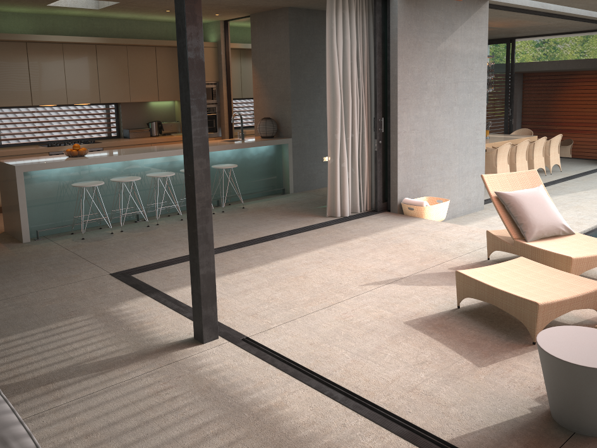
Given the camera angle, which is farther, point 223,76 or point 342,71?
point 223,76

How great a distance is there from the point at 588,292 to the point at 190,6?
10.6 feet

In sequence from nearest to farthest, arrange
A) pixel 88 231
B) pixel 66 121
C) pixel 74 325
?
1. pixel 74 325
2. pixel 88 231
3. pixel 66 121

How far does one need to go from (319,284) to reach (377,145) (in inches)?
118

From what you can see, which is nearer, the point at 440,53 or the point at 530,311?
the point at 530,311

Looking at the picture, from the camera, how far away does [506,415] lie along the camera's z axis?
297 cm

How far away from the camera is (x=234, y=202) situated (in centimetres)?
850

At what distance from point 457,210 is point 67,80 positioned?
21.0 ft

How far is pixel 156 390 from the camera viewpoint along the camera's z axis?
327cm

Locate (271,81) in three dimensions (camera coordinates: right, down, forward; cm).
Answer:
(-45, -234, 906)

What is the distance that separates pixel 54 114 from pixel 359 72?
5.21m

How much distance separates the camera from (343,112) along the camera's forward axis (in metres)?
7.20

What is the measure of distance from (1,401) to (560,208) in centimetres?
855

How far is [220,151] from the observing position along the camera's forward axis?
8.26 meters

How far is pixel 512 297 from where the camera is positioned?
381 centimetres

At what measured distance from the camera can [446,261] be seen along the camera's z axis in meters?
5.48

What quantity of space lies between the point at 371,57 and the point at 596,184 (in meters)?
6.28

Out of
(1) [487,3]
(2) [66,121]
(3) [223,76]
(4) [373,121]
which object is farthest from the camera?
(3) [223,76]

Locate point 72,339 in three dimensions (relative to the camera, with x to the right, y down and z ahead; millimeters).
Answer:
(-1567, 792, 3969)

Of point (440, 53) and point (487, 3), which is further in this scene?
point (487, 3)

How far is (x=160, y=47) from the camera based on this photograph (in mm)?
9563

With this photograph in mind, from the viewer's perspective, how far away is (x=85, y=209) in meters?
7.09

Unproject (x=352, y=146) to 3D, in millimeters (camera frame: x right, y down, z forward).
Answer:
(712, -1029, 7332)
